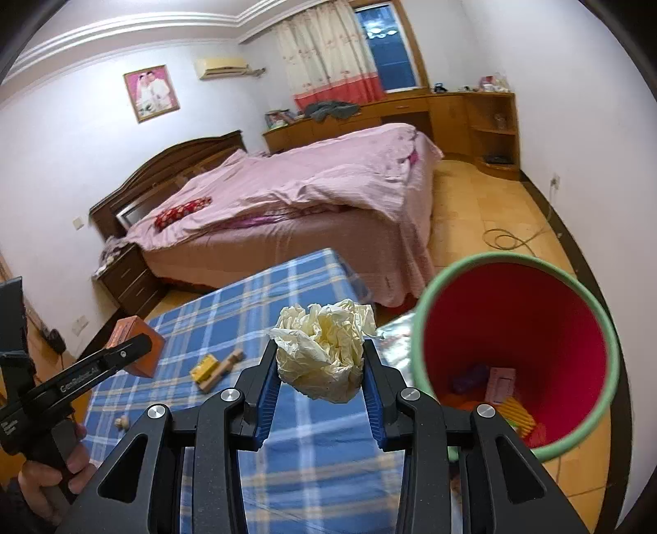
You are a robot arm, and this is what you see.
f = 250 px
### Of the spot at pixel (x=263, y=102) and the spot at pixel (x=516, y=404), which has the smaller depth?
the spot at pixel (x=516, y=404)

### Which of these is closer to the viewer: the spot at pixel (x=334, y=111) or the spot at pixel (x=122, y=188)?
the spot at pixel (x=122, y=188)

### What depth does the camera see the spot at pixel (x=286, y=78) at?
2.75 meters

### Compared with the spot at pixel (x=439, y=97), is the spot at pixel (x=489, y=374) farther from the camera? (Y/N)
N

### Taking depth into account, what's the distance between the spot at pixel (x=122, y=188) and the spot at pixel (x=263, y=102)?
2.53 meters

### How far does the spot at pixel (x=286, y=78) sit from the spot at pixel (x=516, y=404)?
4.05 meters

